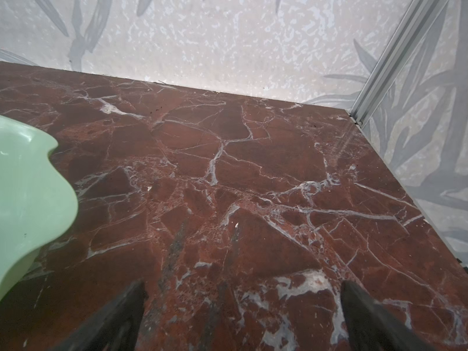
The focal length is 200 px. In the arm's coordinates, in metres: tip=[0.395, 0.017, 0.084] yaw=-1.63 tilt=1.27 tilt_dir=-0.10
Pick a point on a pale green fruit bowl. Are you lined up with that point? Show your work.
Pale green fruit bowl: at (22, 200)
Where the gripper would land if lowered straight down: (223, 327)
Offset right in the picture: about -0.166 m
Offset up in the picture: about 0.069 m
Picture right, in the arm's axes = (cos(yaw), sin(yaw)) = (cos(-1.63), sin(-1.63)) = (-0.059, -0.998)
Picture up, in the arm's axes = (-sin(yaw), cos(yaw)) = (0.998, -0.059)
Move = offset right * picture right + offset up * picture up = -0.166 * (-0.059, -0.998) + 0.069 * (0.998, -0.059) = (0.079, 0.162) m
New position = tip + move = (0.395, 0.017) + (0.079, 0.162) = (0.474, 0.179) m
Distance to move = sqrt(0.079^2 + 0.162^2) = 0.180 m
Lined up (within 0.02 m)? 0.180 >= 0.02, so no
